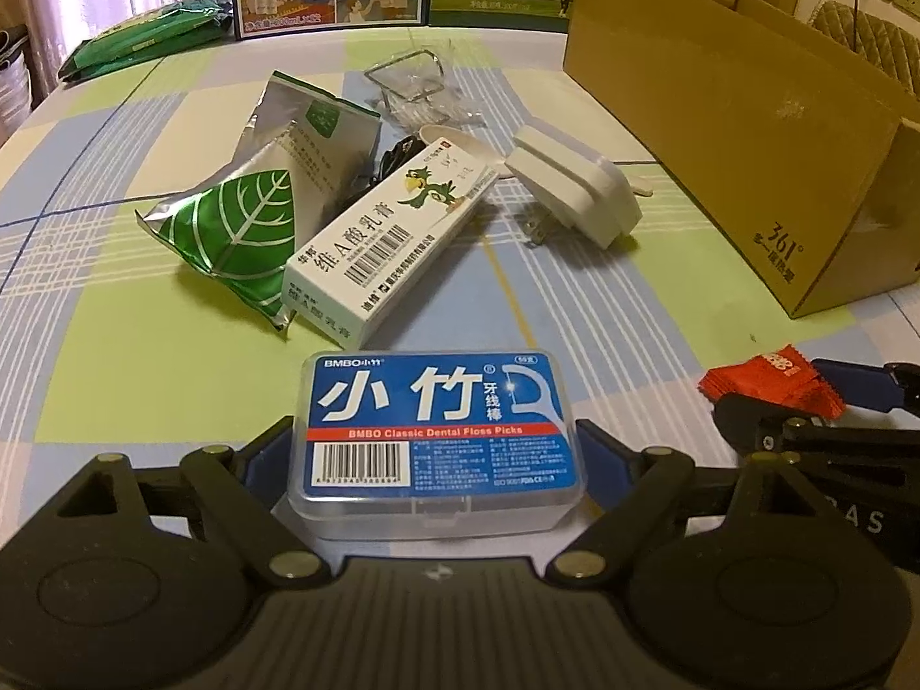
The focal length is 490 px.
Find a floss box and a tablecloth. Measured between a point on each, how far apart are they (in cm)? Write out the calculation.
Floss box: pixel (439, 439), depth ≈ 12.4 cm
Tablecloth: pixel (117, 347), depth ≈ 18.3 cm
Gap in the image plane ≈ 14.6 cm
Depth gap = 18.3 − 12.4 = 5.9 cm
Total distance = √(gap in the image plane² + depth gap²) = √(14.6² + 5.9²) = 15.7 cm
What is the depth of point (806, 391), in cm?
16.3
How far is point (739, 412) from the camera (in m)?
0.16
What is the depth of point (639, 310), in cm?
22.0
